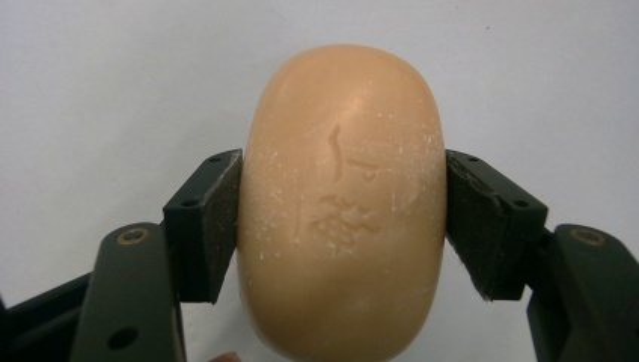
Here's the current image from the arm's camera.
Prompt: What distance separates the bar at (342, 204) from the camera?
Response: Approx. 76 millimetres

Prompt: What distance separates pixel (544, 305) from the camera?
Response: Approx. 68 millimetres

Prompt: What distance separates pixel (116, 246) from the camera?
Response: Approx. 69 millimetres

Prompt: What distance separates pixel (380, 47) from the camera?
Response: Approx. 163 millimetres

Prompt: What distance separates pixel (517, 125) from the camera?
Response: Approx. 159 millimetres

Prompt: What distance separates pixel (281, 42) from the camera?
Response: Approx. 161 millimetres

